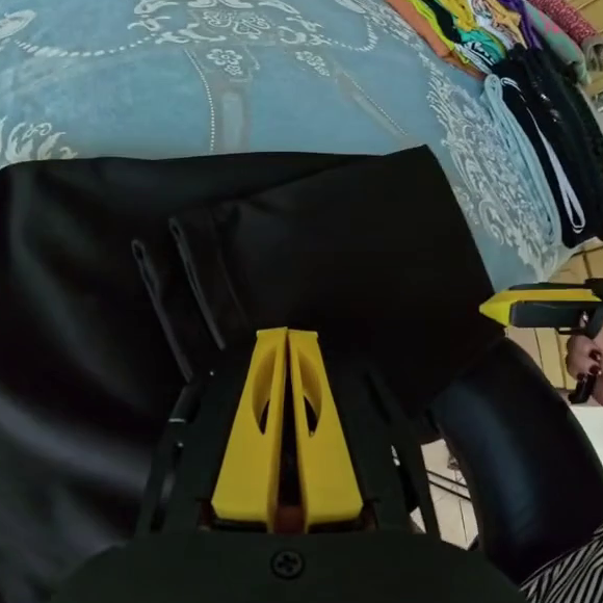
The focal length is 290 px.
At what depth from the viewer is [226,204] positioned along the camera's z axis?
0.296 m

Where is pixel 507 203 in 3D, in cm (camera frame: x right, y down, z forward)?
(51.8, -26.3, 62.1)

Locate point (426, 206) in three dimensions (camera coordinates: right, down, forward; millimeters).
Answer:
(196, -153, 429)

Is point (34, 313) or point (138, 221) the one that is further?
point (138, 221)

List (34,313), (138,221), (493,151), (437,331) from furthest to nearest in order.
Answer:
(493,151) > (437,331) > (138,221) > (34,313)

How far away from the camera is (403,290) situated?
14.67 inches

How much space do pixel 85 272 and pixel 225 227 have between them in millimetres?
143

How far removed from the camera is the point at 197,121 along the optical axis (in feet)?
1.120

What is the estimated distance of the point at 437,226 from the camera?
417 mm

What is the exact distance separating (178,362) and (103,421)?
87mm

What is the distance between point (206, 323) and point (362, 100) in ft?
1.640

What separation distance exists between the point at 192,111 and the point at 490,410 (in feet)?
2.263

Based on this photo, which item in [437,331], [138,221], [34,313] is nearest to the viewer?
[34,313]

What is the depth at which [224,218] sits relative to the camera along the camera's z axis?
11.31 inches

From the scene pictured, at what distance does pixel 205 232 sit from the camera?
0.891ft

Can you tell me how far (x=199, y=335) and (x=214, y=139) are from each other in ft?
0.852

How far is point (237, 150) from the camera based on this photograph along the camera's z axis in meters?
0.353

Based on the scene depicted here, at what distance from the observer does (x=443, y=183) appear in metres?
0.463

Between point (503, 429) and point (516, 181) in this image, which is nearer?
point (503, 429)

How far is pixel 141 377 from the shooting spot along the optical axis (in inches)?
9.00

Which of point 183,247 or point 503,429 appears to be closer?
point 183,247

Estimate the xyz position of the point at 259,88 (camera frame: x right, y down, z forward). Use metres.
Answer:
(-0.061, -0.336, 0.395)

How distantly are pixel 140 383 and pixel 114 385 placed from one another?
0.024m
